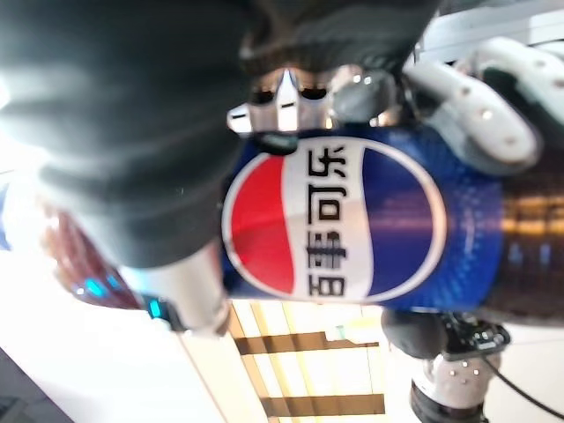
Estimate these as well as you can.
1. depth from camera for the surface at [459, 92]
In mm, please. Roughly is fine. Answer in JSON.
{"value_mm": 83}
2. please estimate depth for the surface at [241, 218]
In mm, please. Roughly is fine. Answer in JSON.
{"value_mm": 94}
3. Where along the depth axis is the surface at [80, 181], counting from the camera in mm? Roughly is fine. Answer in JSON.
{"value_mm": 57}
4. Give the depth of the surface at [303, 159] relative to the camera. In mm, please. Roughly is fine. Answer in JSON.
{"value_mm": 92}
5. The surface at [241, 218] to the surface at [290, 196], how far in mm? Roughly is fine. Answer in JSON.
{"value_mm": 18}
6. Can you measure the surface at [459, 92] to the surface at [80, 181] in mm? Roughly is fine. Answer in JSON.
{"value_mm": 103}
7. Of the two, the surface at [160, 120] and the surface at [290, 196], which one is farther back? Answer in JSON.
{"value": "surface at [290, 196]"}
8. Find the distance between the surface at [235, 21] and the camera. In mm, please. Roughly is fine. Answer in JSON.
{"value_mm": 49}
